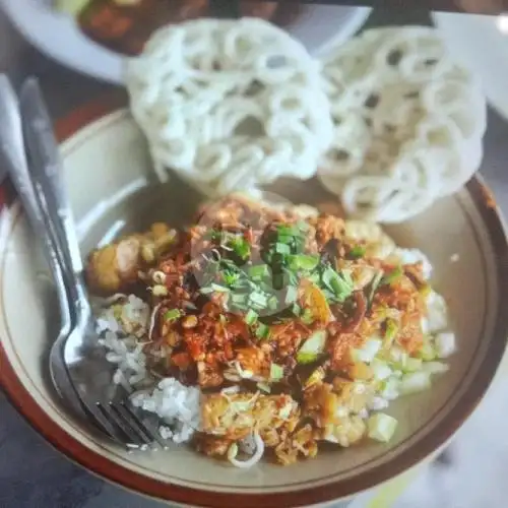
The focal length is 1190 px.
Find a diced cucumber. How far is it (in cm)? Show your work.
Pixel: (312, 347)
Opposite edges: (300, 362), (325, 330)
Span in pixels = √((325 - 300)² + (362 - 330)²) = 41 px
Physical span ≈ 1.7 cm
Depth = focal length × physical span / span in pixels = 1190 × 1.7 / 41 = 49.3 cm
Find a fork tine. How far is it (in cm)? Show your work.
Pixel: (104, 423)
Opposite edges: (81, 398), (127, 448)
Span in pixels = √((127 - 81)² + (448 - 398)²) = 68 px
Physical span ≈ 2.8 cm
Depth = focal length × physical span / span in pixels = 1190 × 2.8 / 68 = 49.0 cm
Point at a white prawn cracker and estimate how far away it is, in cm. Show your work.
Pixel: (230, 104)
Opposite edges: (128, 71), (329, 136)
Span in pixels = √((329 - 128)² + (136 - 71)²) = 211 px
Physical span ≈ 9.2 cm
Depth = focal length × physical span / span in pixels = 1190 × 9.2 / 211 = 51.9 cm
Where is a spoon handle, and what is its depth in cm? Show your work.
Pixel: (52, 186)
Opposite edges: (27, 80), (80, 306)
Span in pixels = √((80 - 27)² + (306 - 80)²) = 232 px
Physical span ≈ 10.1 cm
Depth = focal length × physical span / span in pixels = 1190 × 10.1 / 232 = 51.8 cm
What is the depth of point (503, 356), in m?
0.50
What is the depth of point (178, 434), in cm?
49.4
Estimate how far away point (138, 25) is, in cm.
54.0
